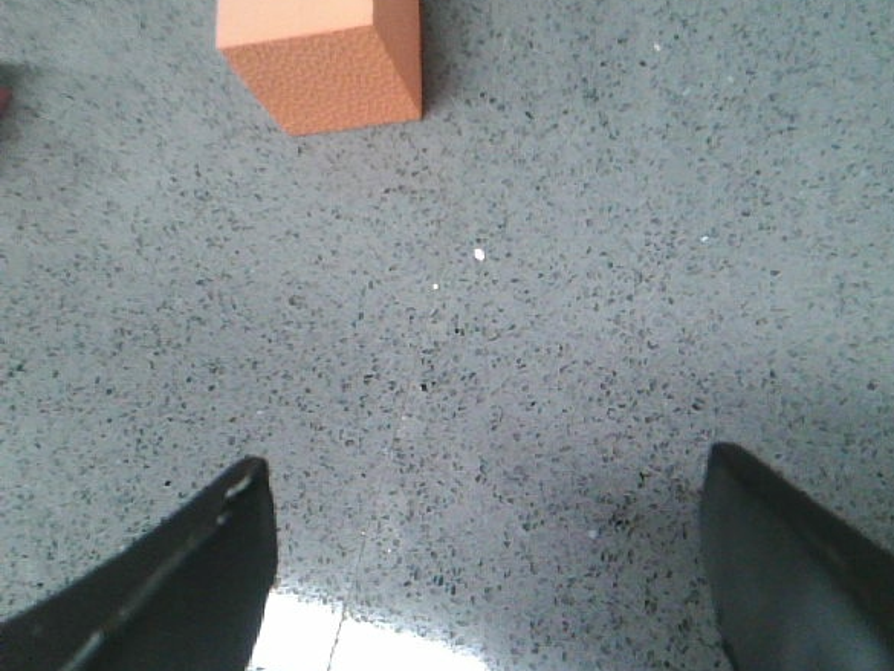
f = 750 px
in my own camera frame should I move up or down so I'm pointing straight at the orange cube at 317,28
Up.
Tool tip moves 80mm along its heading. Still short of the orange cube at 317,28 afterwards? Yes or no?
Yes.
For alignment with the orange cube at 317,28, would you move the gripper left or right?
Left.
